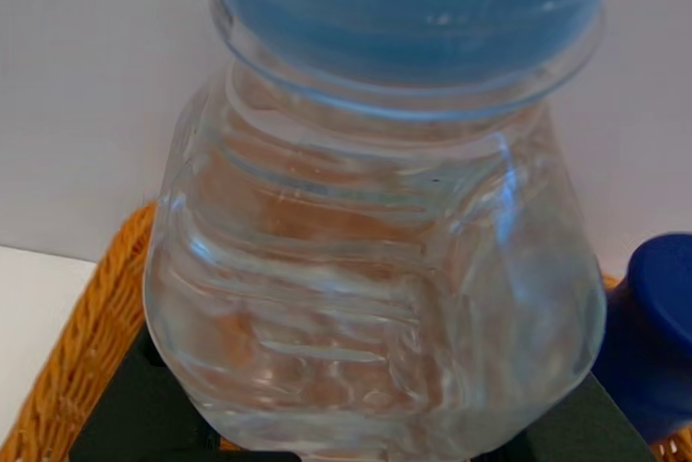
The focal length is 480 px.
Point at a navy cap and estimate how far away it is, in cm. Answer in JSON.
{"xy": [688, 326], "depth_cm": 13.1}
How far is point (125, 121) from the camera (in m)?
0.25
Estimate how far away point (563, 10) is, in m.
0.18
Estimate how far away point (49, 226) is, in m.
0.33
